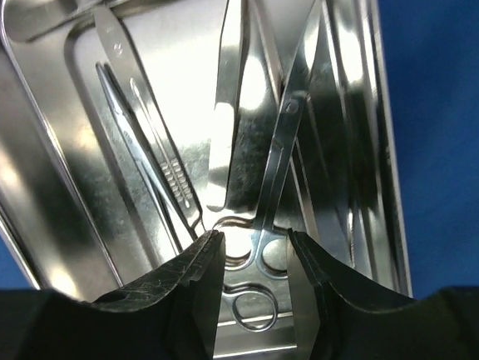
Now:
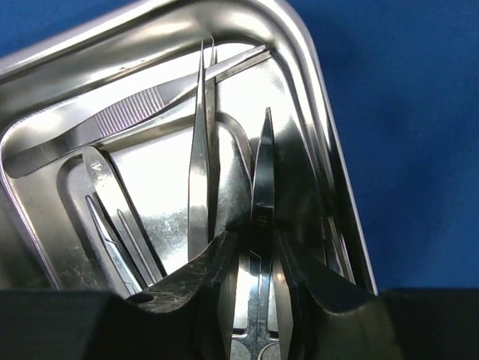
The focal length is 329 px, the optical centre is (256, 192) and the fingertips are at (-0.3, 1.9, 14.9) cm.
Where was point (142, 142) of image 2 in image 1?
[160, 7]
